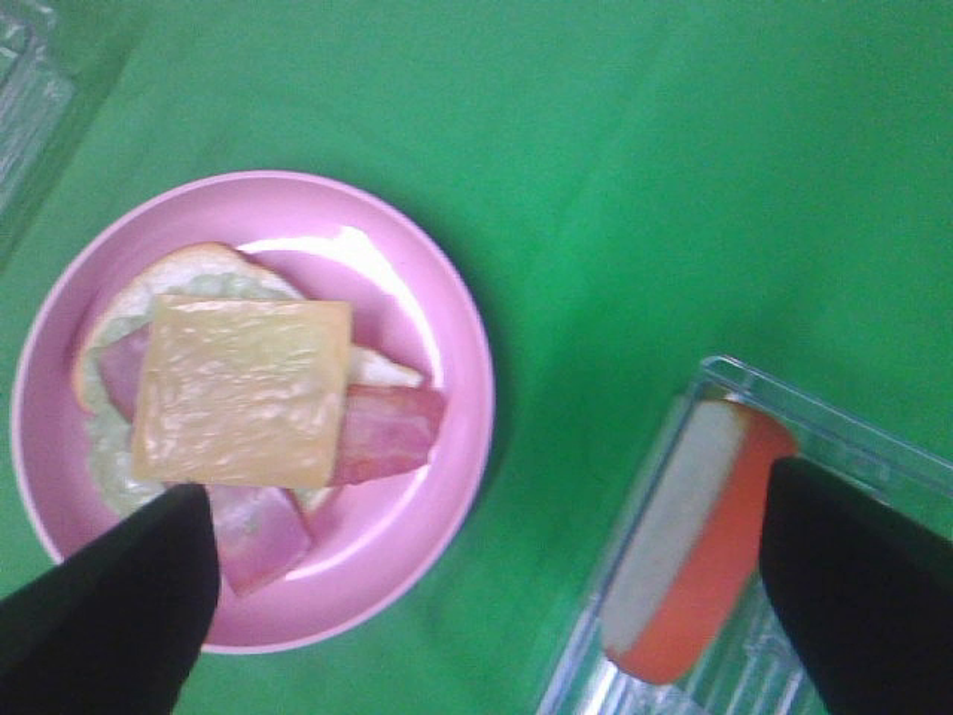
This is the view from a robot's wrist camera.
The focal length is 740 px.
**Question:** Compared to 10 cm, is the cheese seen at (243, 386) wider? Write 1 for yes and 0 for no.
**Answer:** 0

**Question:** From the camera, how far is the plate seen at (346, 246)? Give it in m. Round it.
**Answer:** 0.36 m.

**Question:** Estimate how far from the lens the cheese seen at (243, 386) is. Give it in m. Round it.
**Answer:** 0.33 m.

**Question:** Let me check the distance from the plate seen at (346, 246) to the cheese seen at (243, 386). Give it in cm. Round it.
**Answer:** 8 cm.

